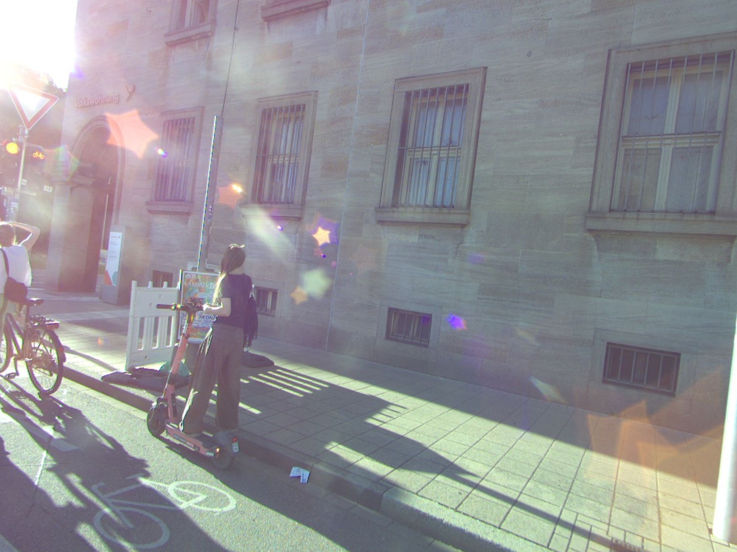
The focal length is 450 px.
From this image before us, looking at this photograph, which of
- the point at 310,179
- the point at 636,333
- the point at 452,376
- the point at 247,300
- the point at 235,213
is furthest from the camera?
the point at 235,213

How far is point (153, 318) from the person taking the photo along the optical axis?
5.46 metres

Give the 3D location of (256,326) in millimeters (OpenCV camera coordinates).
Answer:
(-1008, 439, 4070)

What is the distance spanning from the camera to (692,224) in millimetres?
5583

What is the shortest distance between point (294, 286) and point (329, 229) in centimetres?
129

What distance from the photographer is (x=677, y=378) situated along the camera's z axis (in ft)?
18.8

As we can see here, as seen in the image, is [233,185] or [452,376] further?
[233,185]

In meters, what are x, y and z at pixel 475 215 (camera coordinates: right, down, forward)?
(1.67, -0.90, 7.12)

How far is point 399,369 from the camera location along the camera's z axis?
7485 millimetres

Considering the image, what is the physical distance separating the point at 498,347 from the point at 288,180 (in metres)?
5.17

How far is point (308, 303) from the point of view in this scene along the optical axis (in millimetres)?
8668

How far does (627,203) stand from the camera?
20.2 feet

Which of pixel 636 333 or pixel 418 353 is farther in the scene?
pixel 418 353

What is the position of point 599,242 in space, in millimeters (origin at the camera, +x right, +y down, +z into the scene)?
(3138, -434, 6182)

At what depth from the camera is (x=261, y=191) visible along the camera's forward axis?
32.1ft

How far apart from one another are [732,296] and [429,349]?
394 cm

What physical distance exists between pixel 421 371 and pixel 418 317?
0.92 m

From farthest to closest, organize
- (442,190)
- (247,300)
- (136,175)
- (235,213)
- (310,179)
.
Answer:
(136,175)
(235,213)
(310,179)
(442,190)
(247,300)

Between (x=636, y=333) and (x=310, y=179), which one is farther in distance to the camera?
(x=310, y=179)

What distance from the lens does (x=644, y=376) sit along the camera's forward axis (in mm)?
5951

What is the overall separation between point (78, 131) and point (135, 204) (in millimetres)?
3899

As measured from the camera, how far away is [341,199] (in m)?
8.46

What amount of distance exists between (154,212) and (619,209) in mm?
10101
